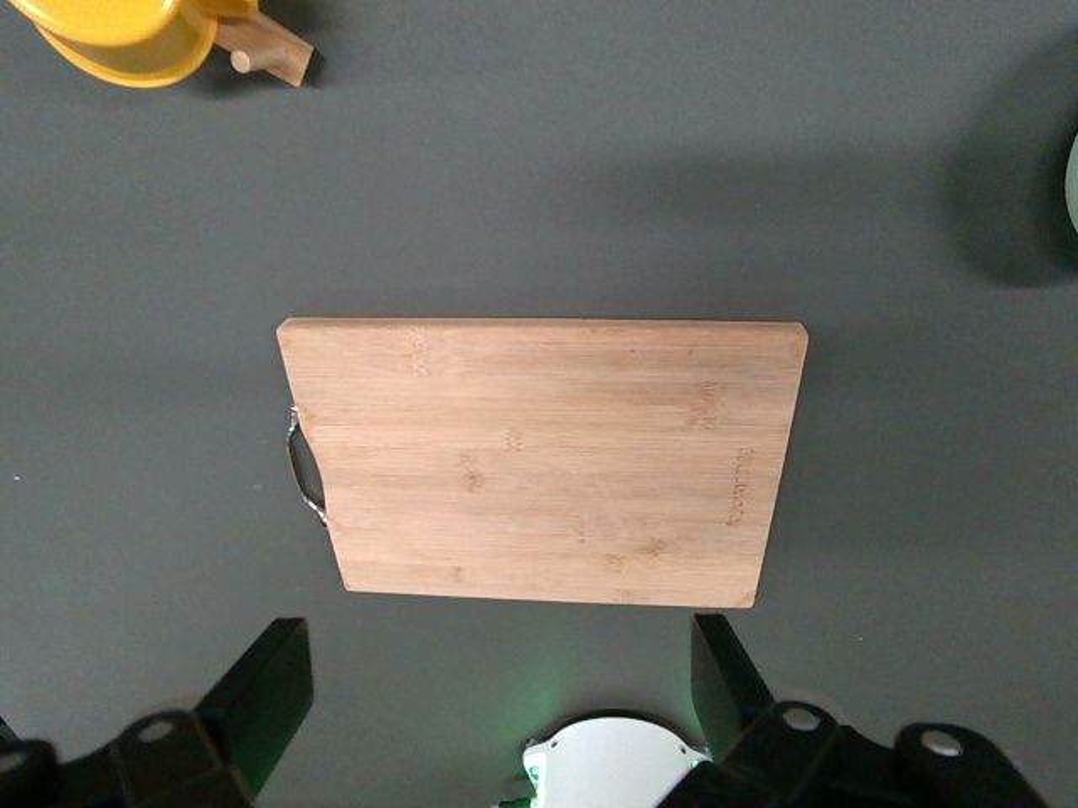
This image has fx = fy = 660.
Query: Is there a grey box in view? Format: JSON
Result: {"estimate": false}
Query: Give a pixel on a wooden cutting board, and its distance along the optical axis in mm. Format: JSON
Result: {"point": [539, 460], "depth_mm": 451}
